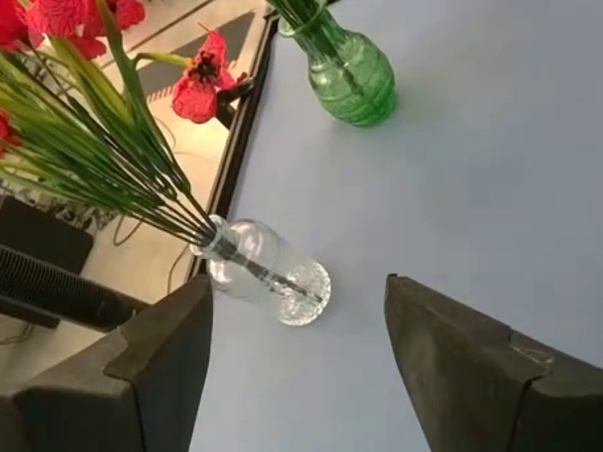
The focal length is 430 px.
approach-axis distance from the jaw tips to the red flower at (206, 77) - 5.5 centimetres
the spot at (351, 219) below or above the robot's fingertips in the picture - above
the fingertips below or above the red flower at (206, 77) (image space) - below
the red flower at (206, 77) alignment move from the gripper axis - 2.9 centimetres to the left, then 5.1 centimetres up
